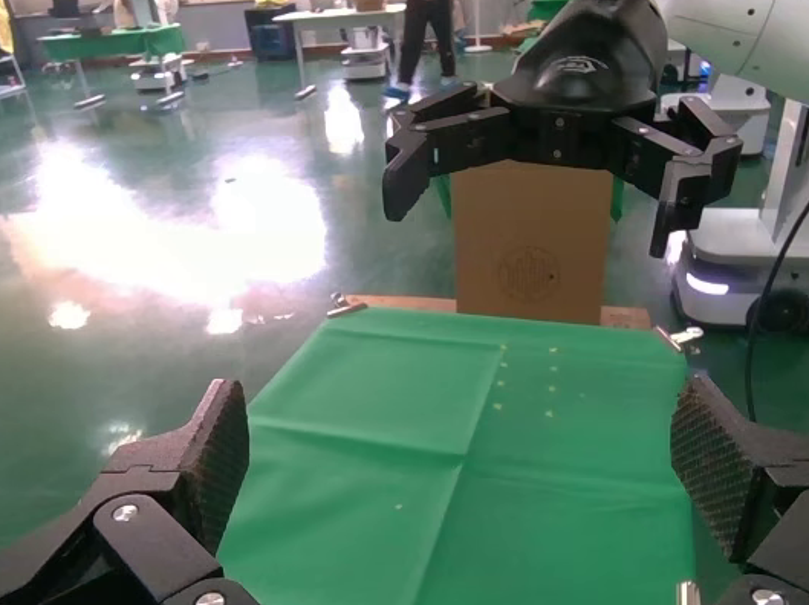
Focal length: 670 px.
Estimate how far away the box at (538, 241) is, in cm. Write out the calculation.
True size: about 38.7 cm
Opposite edges: (454, 234), (606, 247)
Size in pixels = sqrt((606 - 454)^2 + (247 - 234)^2) = 153 px
Depth = focal length * true size / size in pixels = 670 * 38.7 / 153 = 169.5 cm
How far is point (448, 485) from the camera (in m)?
0.788
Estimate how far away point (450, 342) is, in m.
1.050
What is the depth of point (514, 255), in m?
1.732
